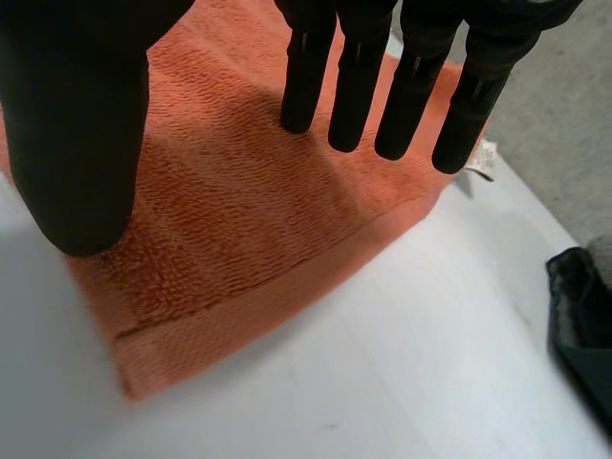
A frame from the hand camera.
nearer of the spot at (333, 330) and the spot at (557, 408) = spot at (333, 330)
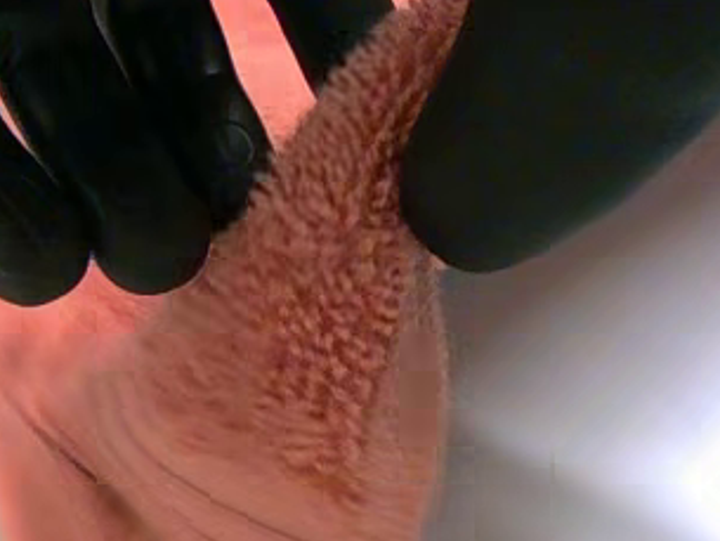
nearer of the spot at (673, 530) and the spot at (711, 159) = spot at (673, 530)
